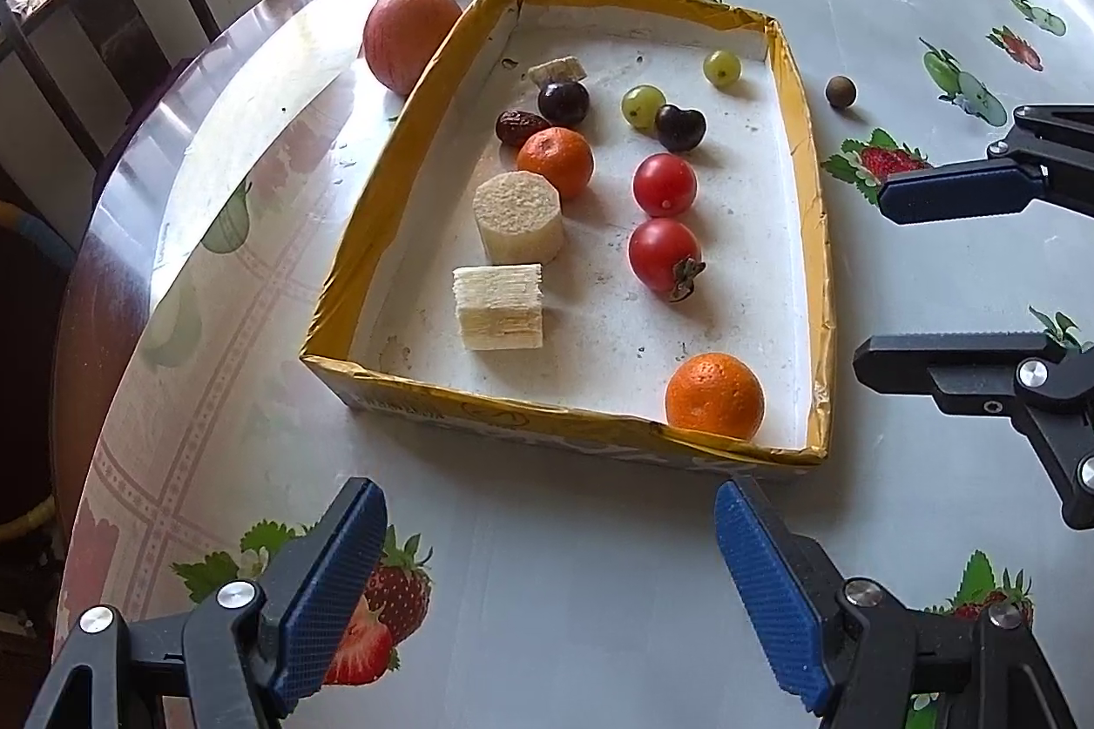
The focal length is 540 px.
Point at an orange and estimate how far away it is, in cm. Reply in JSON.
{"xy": [713, 390], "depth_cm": 17.2}
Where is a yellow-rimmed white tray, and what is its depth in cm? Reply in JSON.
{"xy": [384, 343], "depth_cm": 22.3}
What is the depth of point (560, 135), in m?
0.240
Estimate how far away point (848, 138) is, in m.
0.284
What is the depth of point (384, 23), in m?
0.265
